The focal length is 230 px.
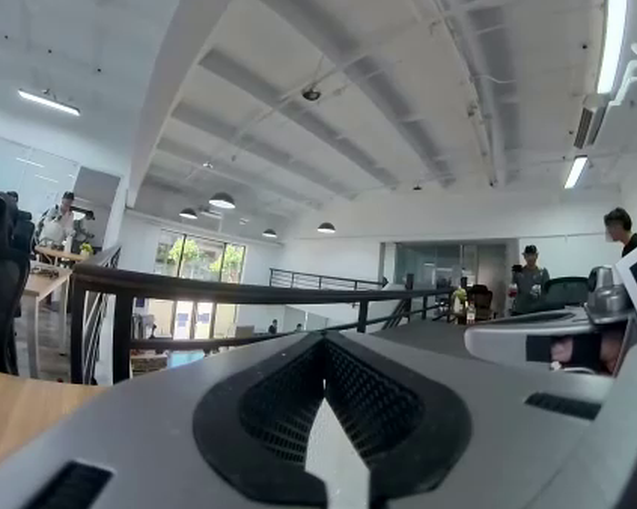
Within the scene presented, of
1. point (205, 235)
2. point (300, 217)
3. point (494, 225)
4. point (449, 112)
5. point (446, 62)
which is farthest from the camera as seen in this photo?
point (300, 217)

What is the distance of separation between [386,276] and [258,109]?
492.7 centimetres

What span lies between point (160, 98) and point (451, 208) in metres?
5.670

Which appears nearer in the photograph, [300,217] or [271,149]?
[271,149]

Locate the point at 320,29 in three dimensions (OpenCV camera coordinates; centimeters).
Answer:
(0.8, -239.7, 175.9)

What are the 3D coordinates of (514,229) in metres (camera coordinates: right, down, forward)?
(4.165, -0.413, 3.963)

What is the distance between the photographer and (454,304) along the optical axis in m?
2.808

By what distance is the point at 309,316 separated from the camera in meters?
7.630

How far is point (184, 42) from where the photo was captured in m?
0.774

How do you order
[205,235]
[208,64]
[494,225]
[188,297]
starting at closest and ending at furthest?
[188,297] < [208,64] < [494,225] < [205,235]

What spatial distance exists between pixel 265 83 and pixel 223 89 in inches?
28.66

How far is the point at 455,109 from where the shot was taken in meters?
2.618

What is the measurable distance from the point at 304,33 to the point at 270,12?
1.563 feet

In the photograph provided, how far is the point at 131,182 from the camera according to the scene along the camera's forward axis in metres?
3.347

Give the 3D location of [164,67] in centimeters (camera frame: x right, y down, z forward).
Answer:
(-92.2, -107.0, 92.4)

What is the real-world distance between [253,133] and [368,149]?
94.00 inches

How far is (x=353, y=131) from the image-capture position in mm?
3773

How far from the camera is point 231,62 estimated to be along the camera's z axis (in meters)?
2.358

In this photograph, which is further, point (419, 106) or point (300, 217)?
point (300, 217)

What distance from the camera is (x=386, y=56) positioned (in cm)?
200.5

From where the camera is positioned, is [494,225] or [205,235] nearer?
[494,225]

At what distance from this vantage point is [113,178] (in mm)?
3555

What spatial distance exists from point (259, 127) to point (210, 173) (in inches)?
98.47
